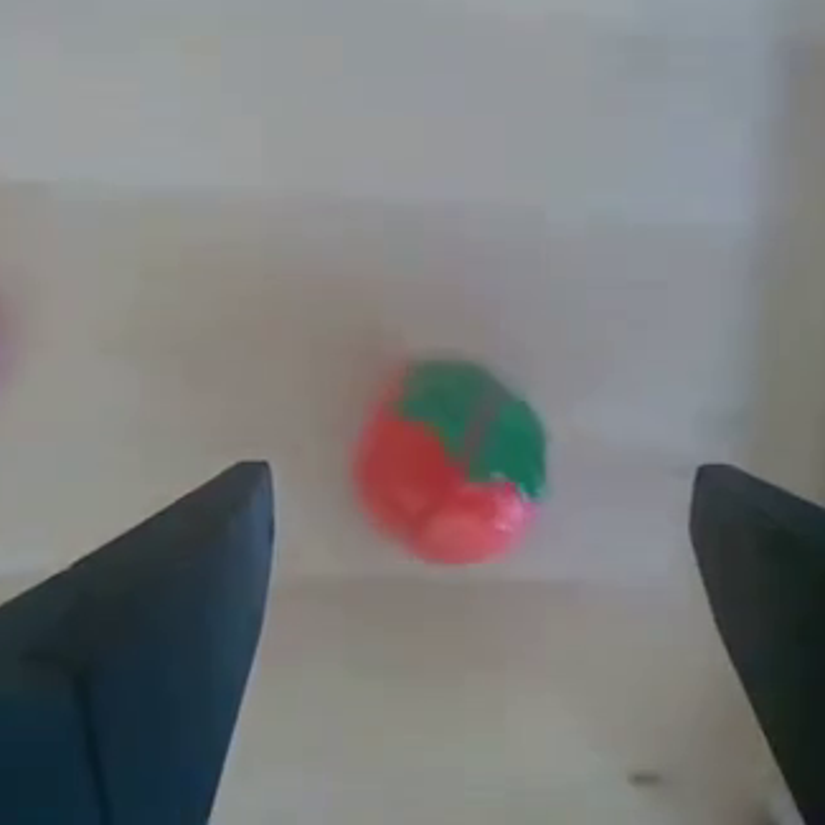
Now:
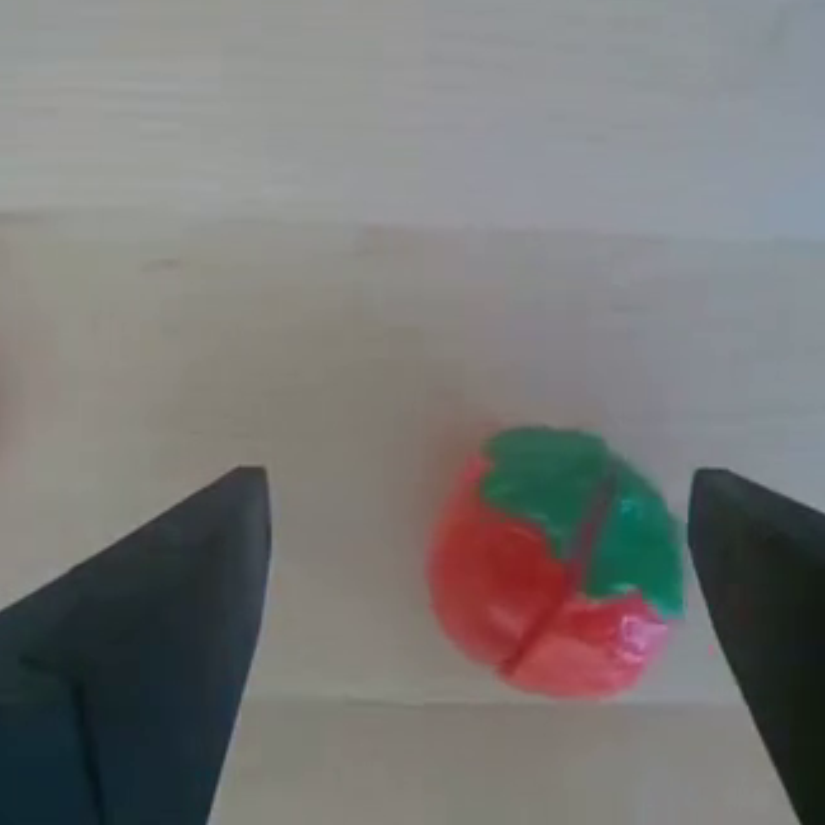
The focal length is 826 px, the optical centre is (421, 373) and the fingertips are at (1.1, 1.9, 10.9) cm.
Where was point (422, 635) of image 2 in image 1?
[347, 517]
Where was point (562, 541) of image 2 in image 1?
[454, 443]
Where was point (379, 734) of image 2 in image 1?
[311, 599]
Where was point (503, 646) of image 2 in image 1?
[409, 523]
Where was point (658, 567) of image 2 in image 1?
[524, 459]
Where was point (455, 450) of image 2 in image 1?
[376, 376]
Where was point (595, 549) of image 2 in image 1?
[478, 448]
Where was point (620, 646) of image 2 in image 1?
[496, 519]
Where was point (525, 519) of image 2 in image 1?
[427, 428]
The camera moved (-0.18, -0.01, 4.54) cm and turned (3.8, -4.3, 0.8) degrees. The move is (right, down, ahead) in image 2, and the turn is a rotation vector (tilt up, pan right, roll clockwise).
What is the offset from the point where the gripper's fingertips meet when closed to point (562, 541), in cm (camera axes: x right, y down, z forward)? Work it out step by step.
Match in image 1: (454, 443)
Lens distortion: small
With the camera's turn undone = (454, 443) rotated by (-3.8, 4.3, -0.8) degrees = (518, 498)
Parallax in x = 518 - 562 = -44 px
Pixels from centre = 518 - 421 = 97 px
Depth = (focal length · move right - pixels from centre · move ahead) / parallax = (826 · (-0.18) - 97 · 4.54) / (-44) = (-148.68 - 440.38) / (-44) = -589.06 / (-44) = 13.4 cm
Right of the camera = (x - centre x) · depth / focal length = (562 - 421) · 13.4 / 826 = 2.3 cm
Down from the camera = (y - centre y) · depth / focal length = (541 - 373) · 13.4 / 826 = 2.7 cm
Offset = (right, down, depth) - fingertips = (2.3, 2.7, 13.4) - (1.1, 1.9, 10.9) = (1.2, 0.8, 2.5) cm
Would the fingertips close on that exact spot? no
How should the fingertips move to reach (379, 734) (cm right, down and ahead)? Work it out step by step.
Match in image 1: (311, 599)
Lens distortion: small
With the camera's turn undone = (311, 599) rotated by (-3.8, 4.3, -0.8) degrees = (376, 658)
Parallax in y = 658 - 734 = -76 px
Pixels from centre = 658 - 373 = 285 px
Depth = (focal length · move down - pixels from centre · move ahead) / parallax = (826 · (-0.01) - 285 · 4.54) / (-76) = (-8.26 - 1293.9) / (-76) = -1302.16 / (-76) = 17.1 cm
Right of the camera = (x - centre x) · depth / focal length = (379 - 421) · 17.1 / 826 = -0.9 cm
Down from the camera = (y - centre y) · depth / focal length = (734 - 373) · 17.1 / 826 = 7.5 cm
Offset = (right, down, depth) - fingertips = (-0.9, 7.5, 17.1) - (1.1, 1.9, 10.9) = (-2.0, 5.6, 6.2) cm
Would the fingertips close on that exact spot? no
